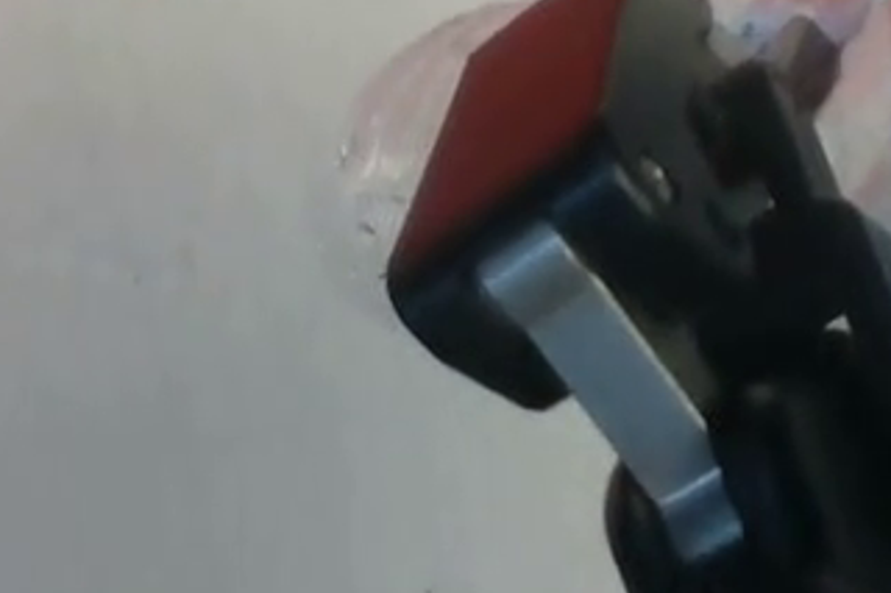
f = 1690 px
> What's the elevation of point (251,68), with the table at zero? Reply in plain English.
It's 0 millimetres up.
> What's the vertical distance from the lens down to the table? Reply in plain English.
The camera is at 536 millimetres.
